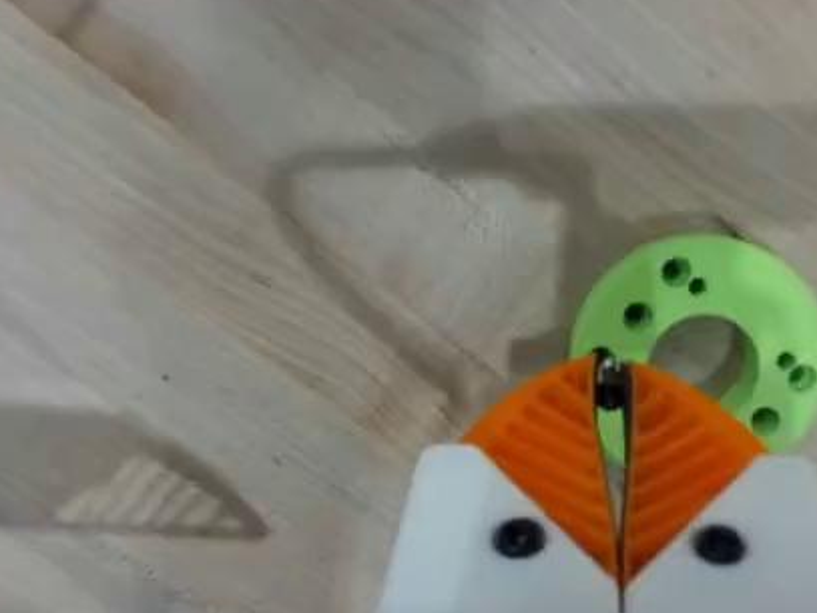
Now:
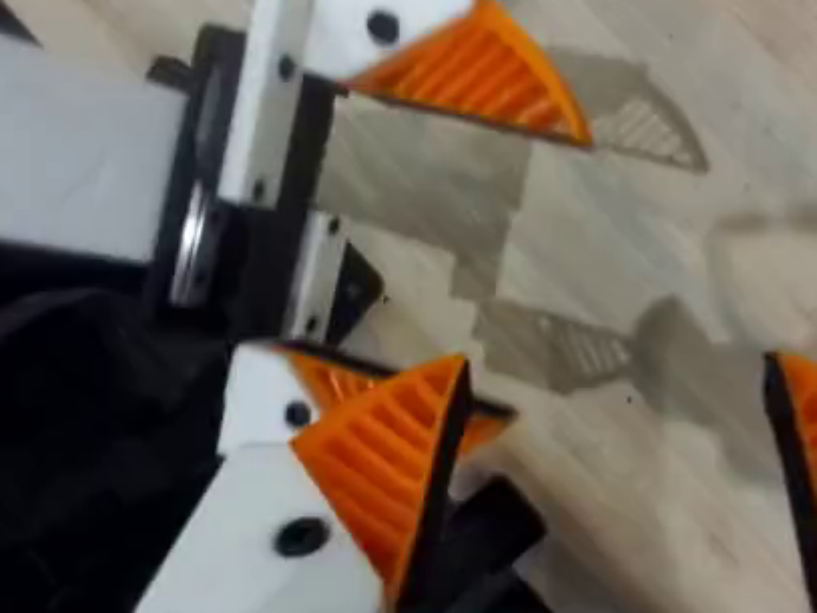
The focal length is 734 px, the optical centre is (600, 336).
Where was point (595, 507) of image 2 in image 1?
out of view
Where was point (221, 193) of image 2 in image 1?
out of view
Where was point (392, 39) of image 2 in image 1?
out of view
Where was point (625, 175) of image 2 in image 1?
[144, 559]
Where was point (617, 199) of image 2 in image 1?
[140, 591]
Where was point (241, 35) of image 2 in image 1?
out of view
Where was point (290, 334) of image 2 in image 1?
out of view
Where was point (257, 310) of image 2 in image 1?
out of view
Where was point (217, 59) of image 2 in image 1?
out of view
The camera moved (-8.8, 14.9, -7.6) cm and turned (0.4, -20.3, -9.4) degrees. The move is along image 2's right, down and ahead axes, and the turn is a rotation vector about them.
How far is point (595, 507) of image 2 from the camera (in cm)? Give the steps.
In image 1: out of view, so can't triangulate
Estimated depth ≈ 43.3 cm
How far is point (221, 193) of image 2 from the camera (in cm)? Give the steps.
In image 1: out of view, so can't triangulate
Estimated depth ≈ 22.7 cm
